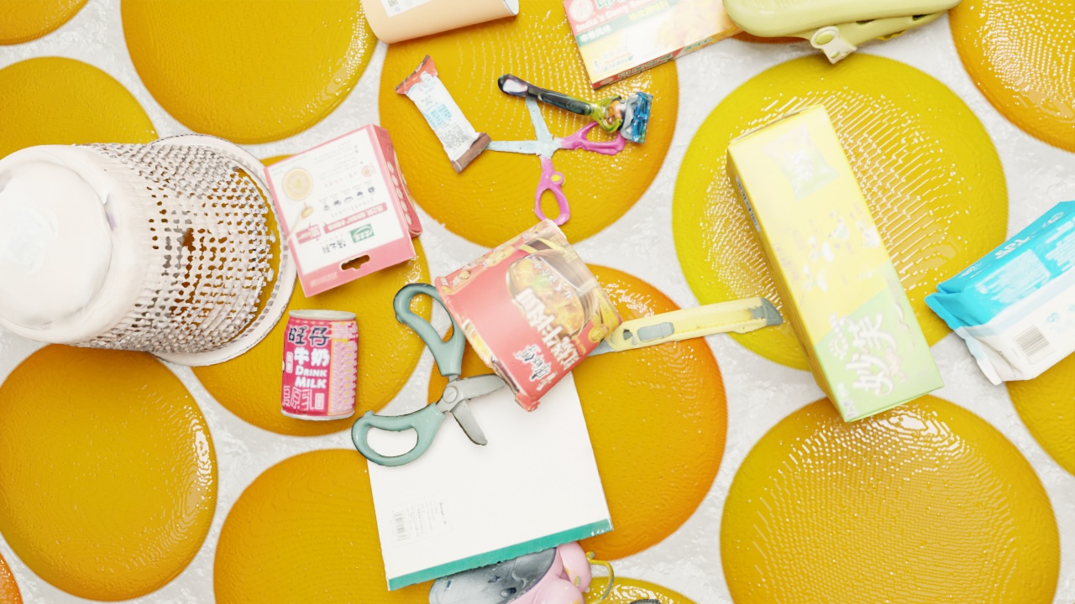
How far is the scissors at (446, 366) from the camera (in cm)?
69.2
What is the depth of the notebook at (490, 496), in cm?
68.4
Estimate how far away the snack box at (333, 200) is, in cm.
70.5
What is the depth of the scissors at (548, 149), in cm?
68.4
